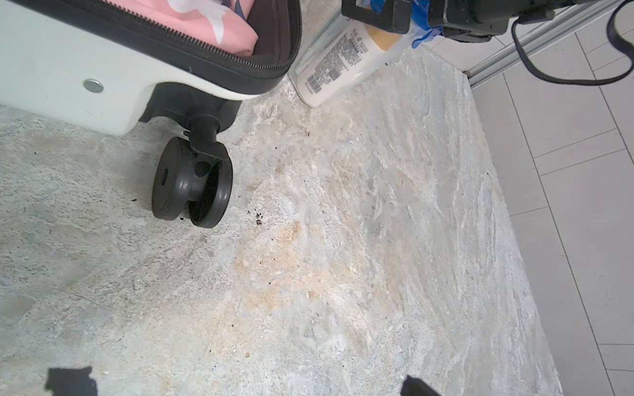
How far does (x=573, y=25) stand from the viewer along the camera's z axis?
0.774 meters

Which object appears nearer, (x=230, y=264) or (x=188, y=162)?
(x=188, y=162)

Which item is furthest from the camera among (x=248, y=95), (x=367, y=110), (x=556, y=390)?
(x=556, y=390)

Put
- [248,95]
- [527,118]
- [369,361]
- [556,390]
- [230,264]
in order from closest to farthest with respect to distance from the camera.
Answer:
[248,95] < [230,264] < [369,361] < [556,390] < [527,118]

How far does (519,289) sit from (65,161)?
2.286 ft

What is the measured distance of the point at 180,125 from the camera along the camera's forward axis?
0.265m

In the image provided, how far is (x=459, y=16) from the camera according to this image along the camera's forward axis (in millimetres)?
274

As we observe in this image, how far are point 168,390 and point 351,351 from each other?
0.181 m

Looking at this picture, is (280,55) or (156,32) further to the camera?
(280,55)

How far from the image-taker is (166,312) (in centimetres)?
21.4

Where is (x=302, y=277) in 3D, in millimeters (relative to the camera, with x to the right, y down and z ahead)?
(-17, 71, 310)

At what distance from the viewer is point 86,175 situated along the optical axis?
201mm

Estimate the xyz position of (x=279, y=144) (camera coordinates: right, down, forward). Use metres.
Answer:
(-0.043, -0.052, 0.342)

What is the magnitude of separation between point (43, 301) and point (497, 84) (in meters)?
0.982

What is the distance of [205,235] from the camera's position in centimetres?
25.3

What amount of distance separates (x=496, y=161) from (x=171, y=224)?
2.670 ft

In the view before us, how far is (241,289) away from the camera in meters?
0.262

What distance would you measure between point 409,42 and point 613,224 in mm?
604

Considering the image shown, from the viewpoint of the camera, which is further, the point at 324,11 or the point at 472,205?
the point at 472,205

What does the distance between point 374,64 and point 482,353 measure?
0.389 metres

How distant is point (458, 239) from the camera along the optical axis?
0.546m

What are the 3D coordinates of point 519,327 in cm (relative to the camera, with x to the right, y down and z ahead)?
(31.2, 19.4, 59.2)

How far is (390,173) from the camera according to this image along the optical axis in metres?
0.471
